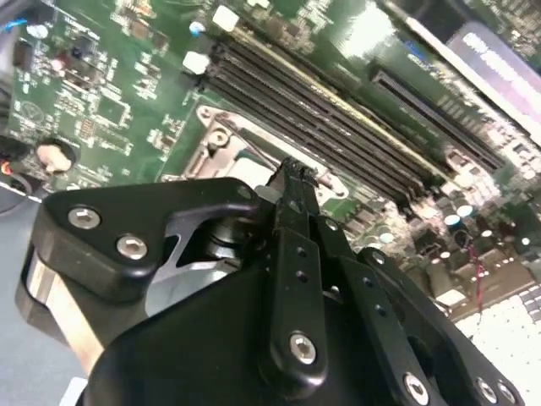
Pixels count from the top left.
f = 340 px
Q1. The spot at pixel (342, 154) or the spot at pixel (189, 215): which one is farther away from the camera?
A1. The spot at pixel (342, 154).

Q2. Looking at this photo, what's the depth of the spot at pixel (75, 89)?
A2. Around 17.9cm.

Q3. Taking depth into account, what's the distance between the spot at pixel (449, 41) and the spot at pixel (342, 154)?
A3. Around 10.6cm.

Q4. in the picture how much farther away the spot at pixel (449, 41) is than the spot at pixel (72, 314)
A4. Around 2.1cm.

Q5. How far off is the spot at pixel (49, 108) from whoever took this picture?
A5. Around 18.8cm.

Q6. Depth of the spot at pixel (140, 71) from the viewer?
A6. Around 17.0cm.

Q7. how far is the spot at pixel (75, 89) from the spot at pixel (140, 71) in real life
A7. Around 4.0cm.

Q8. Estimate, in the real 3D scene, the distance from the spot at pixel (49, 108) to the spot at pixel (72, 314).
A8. Around 16.7cm.

